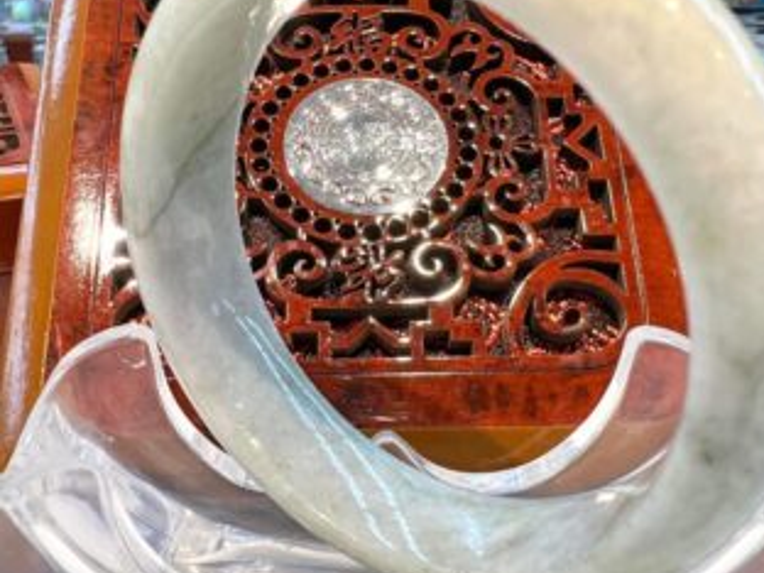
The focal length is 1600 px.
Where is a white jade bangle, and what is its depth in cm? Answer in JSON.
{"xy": [645, 96], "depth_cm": 14.3}
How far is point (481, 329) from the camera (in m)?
0.225
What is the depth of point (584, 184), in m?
0.237
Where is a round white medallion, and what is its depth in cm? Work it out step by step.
Position in the image: (366, 145)
Endpoints: (285, 140), (446, 153)
Span in the image = √((446 - 285)² + (153 - 140)²) = 162 px
Physical span ≈ 2.4 cm
Depth = focal length · physical span / span in the image = 1600 · 2.4 / 162 = 23.7 cm
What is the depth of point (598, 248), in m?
0.232
